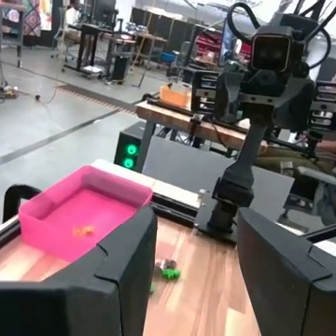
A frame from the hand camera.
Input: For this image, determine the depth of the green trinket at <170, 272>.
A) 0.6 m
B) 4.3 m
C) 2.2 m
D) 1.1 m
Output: A
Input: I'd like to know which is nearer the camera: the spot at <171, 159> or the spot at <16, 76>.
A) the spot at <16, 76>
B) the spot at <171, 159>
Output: B
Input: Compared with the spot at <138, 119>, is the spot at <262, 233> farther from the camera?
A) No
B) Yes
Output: A
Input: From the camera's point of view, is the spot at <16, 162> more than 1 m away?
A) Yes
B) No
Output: A
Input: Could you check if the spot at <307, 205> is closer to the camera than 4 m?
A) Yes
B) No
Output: A
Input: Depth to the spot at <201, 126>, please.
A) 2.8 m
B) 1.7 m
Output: B
